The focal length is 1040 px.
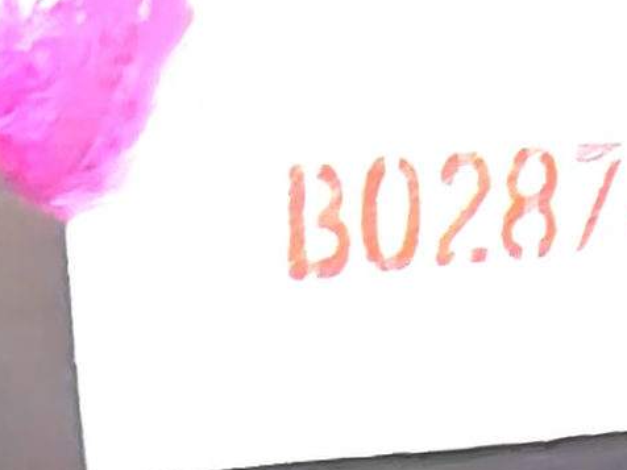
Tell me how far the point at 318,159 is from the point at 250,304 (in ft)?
0.730

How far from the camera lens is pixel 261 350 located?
135.9 cm

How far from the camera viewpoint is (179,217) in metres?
1.264

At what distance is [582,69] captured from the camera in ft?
4.057

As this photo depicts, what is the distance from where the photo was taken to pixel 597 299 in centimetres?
135.3

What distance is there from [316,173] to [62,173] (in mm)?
316

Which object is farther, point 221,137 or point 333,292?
point 333,292

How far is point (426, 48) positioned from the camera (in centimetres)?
121.9

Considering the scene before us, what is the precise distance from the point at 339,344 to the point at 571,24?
1.598 feet

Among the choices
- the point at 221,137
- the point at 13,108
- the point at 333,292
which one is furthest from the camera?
the point at 333,292

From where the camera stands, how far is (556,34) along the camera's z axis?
3.990ft

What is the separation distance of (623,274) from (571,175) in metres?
0.170

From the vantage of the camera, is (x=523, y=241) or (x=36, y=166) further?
(x=523, y=241)

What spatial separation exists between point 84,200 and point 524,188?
1.756 ft

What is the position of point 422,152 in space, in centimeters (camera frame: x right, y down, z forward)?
(13.0, -9.9, 124.7)

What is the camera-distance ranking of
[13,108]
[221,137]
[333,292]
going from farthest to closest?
[333,292], [221,137], [13,108]

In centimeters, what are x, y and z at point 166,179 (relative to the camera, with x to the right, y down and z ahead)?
(-17.0, -6.4, 122.2)

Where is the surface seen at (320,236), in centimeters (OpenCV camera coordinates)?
(0.9, 0.2, 125.5)

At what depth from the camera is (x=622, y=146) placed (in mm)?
1283

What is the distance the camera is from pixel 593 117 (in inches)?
48.88

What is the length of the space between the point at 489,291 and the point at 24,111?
2.115ft

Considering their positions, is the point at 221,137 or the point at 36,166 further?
the point at 221,137

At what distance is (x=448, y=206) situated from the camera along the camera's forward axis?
129.4 centimetres
